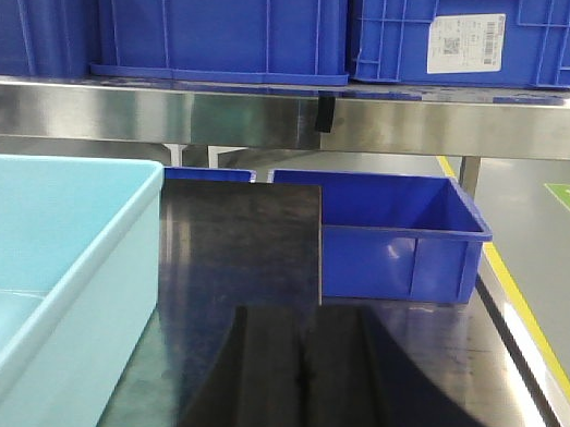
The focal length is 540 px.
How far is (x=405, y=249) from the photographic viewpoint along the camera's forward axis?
3.675 feet

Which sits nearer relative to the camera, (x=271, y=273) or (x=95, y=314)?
(x=95, y=314)

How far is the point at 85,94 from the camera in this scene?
57.6 centimetres

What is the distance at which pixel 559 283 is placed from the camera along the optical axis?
1.943m

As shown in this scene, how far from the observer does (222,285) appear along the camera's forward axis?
41.6 centimetres

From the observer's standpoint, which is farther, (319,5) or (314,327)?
(319,5)

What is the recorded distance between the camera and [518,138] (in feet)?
1.866

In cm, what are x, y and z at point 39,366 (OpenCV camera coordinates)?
(-9.2, 5.8, 20.9)

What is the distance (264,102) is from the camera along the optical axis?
0.570 m

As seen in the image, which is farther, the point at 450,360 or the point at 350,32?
the point at 450,360

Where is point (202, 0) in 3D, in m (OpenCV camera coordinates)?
(-0.109, -0.281, 0.707)

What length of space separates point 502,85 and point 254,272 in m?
0.507

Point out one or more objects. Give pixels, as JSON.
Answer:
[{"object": "tub", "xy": [50, 279]}]

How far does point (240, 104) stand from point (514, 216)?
2236 mm

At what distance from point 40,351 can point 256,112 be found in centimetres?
40.4

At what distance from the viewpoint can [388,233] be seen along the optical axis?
3.634ft

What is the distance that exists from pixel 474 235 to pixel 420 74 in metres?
0.461

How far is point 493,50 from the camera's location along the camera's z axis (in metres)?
0.732
